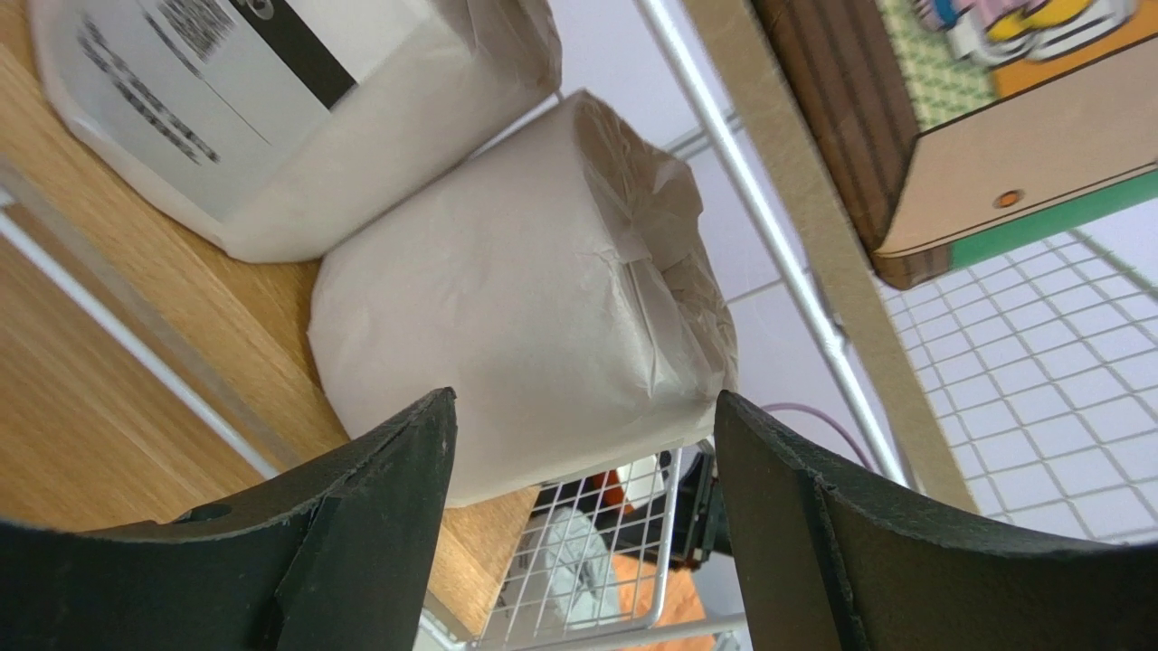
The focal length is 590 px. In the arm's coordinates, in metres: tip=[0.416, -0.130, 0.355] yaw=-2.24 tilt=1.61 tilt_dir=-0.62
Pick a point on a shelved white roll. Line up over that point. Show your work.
Shelved white roll: pixel (275, 111)
Spot straight below the gripper: (584, 405)
Gap right in the image ~ -0.091 m
Gap up in the image ~ 0.042 m
Image right, in the arm's axes = (cos(yaw), sin(yaw)) = (cos(-2.24), sin(-2.24)) = (-0.620, -0.784)
Image up, in the arm's axes = (-sin(yaw), cos(yaw)) = (0.784, -0.620)
Move = gap right * image right + gap up * image up = -0.091 * (-0.620, -0.784) + 0.042 * (0.784, -0.620) = (0.089, 0.045) m
New position = tip + move = (0.416, -0.130) + (0.089, 0.045) = (0.505, -0.085) m
Distance to move = sqrt(0.089**2 + 0.045**2) = 0.100 m
Already lined up (within 0.02 m)? 0.100 >= 0.02, so no
